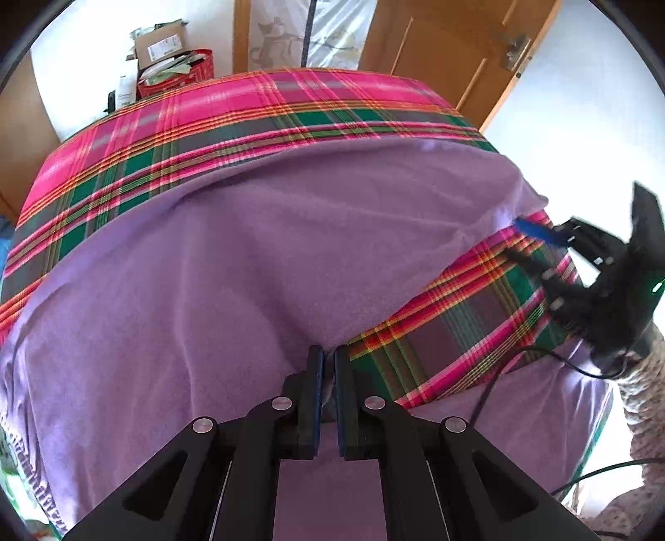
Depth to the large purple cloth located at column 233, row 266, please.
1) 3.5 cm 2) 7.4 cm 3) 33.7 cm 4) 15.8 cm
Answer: 4
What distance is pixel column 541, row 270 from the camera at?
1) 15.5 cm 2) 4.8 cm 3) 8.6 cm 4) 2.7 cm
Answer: 1
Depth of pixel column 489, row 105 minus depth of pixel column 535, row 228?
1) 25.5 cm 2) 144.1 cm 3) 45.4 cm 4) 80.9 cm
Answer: 3
